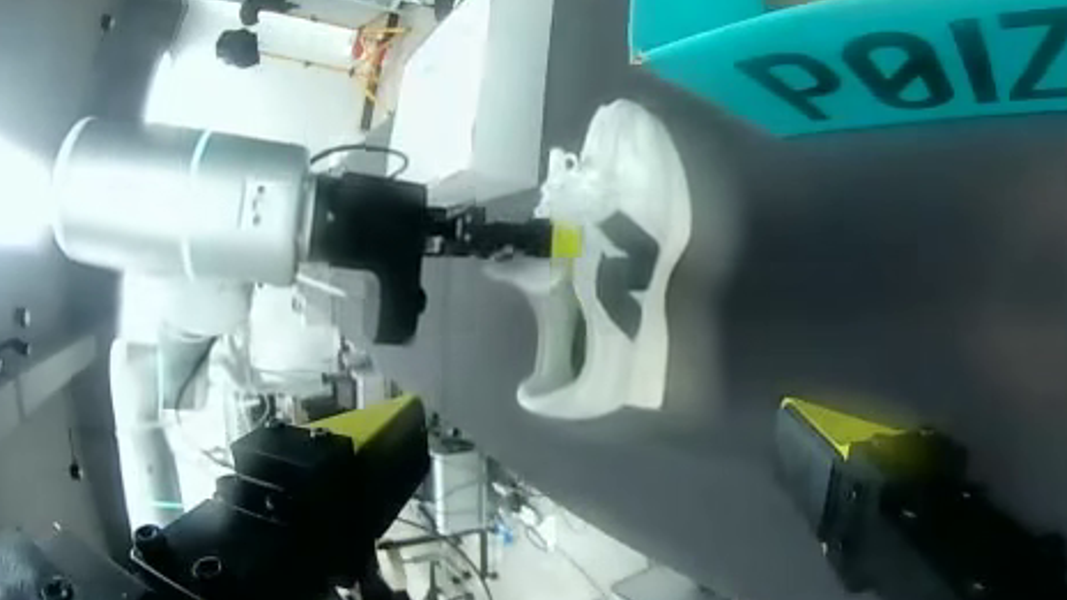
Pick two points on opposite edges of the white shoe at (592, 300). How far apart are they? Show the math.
Actual span ~ 27.8 cm
Opposite edges: (574, 417), (625, 102)
Span in pixels = sqrt((625 - 574)**2 + (417 - 102)**2) = 319 px
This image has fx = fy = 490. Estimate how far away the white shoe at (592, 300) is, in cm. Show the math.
Depth = focal length * actual span / span in pixels = 490 * 27.8 / 319 = 42.7 cm
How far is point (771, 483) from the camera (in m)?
0.326
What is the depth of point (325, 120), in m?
4.113
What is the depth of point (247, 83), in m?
3.572
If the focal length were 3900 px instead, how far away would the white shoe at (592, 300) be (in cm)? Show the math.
Depth = focal length * actual span / span in pixels = 3900 * 27.8 / 319 = 339.9 cm
